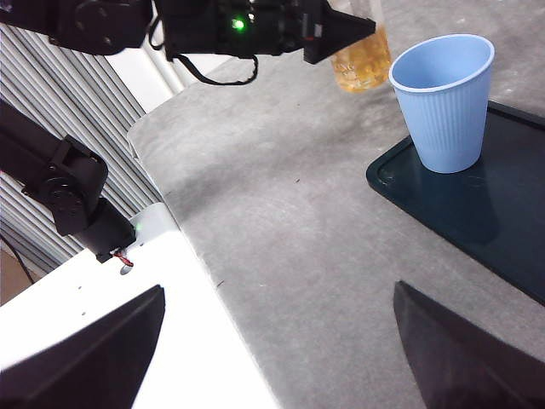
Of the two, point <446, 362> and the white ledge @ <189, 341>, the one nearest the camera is point <446, 362>.
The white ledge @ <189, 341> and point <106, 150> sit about 36.4 inches from each other.
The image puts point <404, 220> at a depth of 14.2 inches.
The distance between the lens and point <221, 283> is 15.7 inches.
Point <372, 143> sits 17.9 inches from the camera.
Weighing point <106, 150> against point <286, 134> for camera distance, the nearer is point <286, 134>.
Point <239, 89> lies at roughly 27.9 inches from the camera.
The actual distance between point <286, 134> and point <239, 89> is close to 8.5 inches.
